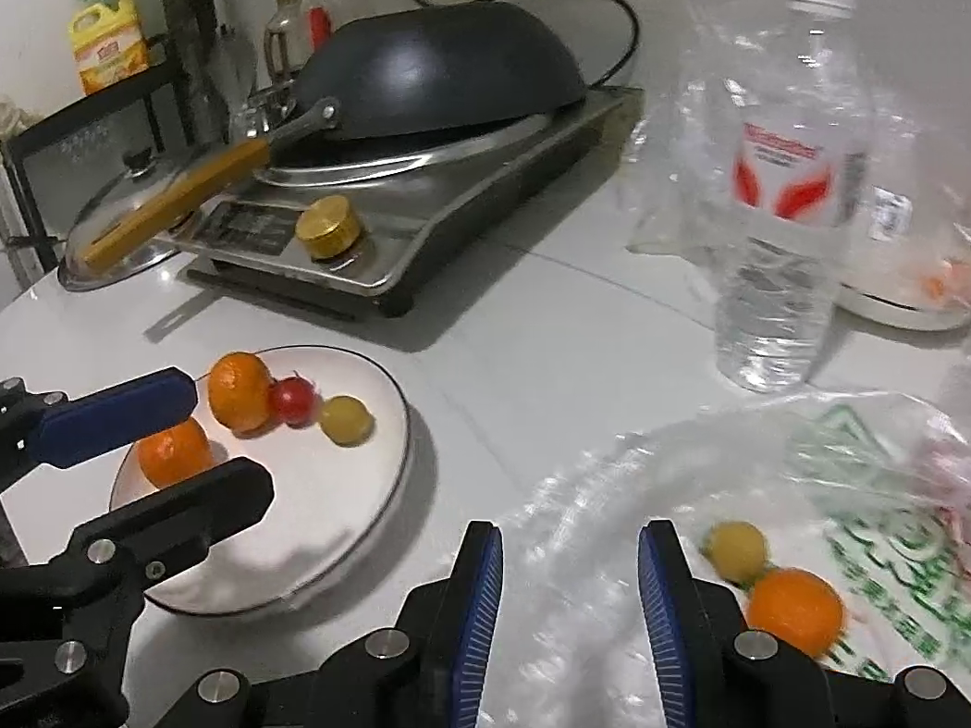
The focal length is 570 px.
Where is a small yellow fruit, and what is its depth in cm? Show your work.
Pixel: (733, 548)
Endpoints: (716, 570), (757, 529)
Size in the image = sqrt((757 - 716)**2 + (570 - 529)**2) = 58 px
Actual size ~ 2.4 cm
Distance = focal length * actual size / size in the image = 570 * 2.4 / 58 = 23.6 cm
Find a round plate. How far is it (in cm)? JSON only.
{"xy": [333, 493], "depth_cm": 26.4}
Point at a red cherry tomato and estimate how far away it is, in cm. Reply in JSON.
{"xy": [291, 397], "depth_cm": 28.7}
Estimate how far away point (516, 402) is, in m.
0.32
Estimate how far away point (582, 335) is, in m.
0.36
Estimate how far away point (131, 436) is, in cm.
13.5
